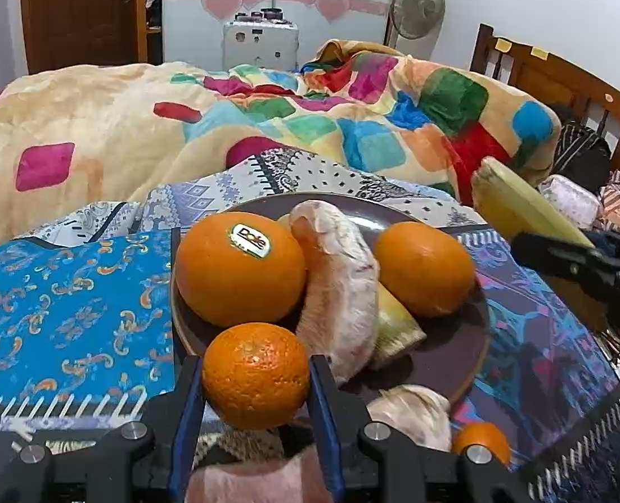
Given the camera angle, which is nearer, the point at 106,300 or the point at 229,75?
the point at 106,300

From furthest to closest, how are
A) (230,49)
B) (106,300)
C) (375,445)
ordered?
(230,49) → (106,300) → (375,445)

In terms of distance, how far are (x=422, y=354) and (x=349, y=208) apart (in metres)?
0.134

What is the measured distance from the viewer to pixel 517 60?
3.797ft

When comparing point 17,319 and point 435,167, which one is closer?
point 17,319

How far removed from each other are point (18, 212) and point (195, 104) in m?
0.375

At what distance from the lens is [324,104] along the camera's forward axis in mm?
659

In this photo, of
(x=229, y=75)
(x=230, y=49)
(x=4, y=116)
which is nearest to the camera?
(x=4, y=116)

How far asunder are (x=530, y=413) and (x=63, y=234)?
41.9 centimetres

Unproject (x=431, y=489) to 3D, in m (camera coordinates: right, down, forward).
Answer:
(0.030, 0.052, 0.061)

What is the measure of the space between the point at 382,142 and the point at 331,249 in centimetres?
45.8

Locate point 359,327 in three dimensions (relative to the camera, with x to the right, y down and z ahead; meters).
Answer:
(0.021, 0.031, 0.139)

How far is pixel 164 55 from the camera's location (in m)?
1.571

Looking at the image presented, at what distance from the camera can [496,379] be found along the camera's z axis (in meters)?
0.183

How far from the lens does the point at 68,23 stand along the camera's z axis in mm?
1535

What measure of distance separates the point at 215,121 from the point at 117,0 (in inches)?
87.06

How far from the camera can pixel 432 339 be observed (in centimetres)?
18.9

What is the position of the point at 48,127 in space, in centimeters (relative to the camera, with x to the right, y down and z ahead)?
(-40.3, -21.1, 40.8)

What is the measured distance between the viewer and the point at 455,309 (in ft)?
0.668

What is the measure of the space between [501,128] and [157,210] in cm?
60.0

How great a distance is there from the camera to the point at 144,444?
0.203 ft

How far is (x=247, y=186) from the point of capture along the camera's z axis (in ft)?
1.246

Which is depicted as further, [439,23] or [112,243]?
[439,23]
